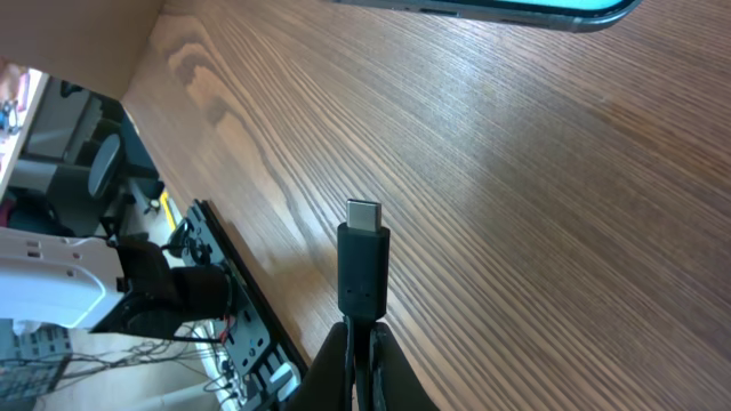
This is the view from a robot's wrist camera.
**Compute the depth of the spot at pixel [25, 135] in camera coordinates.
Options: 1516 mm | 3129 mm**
1516 mm

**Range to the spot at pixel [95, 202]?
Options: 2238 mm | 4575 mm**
2238 mm

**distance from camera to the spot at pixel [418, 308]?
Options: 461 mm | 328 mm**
328 mm

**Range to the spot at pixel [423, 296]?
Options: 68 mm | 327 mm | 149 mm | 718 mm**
327 mm

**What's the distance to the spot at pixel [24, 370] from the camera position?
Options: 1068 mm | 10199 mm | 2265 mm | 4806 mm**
2265 mm

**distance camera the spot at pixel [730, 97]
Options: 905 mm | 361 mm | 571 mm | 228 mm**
228 mm

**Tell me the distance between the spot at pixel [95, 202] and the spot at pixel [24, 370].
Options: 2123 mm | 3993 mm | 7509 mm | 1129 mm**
1129 mm

